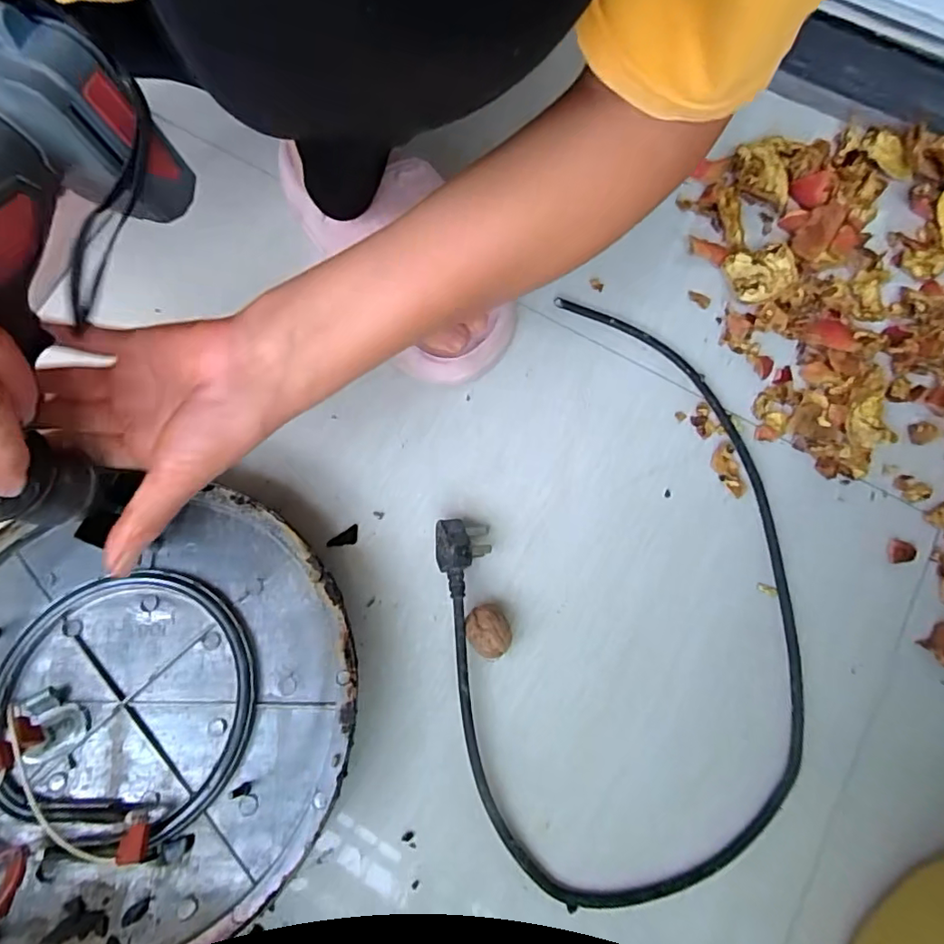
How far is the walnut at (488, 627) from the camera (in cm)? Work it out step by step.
Edge pixels: (488, 602), (488, 659)
Actual size ≈ 3.9 cm
Apparent size = 659 − 602 = 57 px
Focal length ≈ 550 px
Distance = focal length × actual size ÷ apparent size = 550 × 3.9 ÷ 57 = 37.6 cm
